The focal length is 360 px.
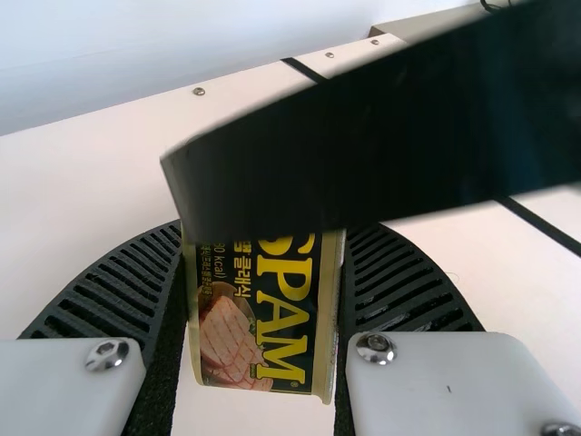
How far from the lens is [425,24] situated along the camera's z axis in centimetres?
77.3

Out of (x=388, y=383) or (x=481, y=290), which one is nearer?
(x=388, y=383)

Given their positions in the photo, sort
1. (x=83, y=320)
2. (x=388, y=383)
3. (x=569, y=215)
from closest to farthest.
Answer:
(x=388, y=383) → (x=83, y=320) → (x=569, y=215)

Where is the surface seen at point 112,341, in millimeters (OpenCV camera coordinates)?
(-35, 26, 70)

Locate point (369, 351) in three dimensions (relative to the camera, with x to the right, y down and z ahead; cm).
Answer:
(1.5, 2.6, 6.6)

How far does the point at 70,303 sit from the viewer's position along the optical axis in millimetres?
85

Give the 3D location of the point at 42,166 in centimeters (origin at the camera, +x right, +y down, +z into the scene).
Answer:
(-21.7, -4.0, 30.6)

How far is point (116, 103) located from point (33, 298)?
0.274 meters

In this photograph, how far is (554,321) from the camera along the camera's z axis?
0.992 feet

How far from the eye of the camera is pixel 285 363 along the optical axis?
0.112 m

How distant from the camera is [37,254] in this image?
0.253m

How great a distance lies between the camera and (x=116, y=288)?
0.091 metres

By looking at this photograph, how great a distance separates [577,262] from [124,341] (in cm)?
43.2

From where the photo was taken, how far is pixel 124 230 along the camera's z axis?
281mm

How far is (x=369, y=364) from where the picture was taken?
0.064 meters

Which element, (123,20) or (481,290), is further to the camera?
(123,20)

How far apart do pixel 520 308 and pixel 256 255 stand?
11.75 inches

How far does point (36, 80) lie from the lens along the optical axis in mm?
354

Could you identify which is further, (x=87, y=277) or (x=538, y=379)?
(x=87, y=277)

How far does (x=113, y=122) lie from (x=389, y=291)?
1.178ft

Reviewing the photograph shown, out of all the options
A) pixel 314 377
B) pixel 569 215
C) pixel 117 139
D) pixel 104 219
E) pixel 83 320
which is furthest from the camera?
pixel 569 215

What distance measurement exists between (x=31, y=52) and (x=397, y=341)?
0.420 m

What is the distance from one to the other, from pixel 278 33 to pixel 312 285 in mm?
545
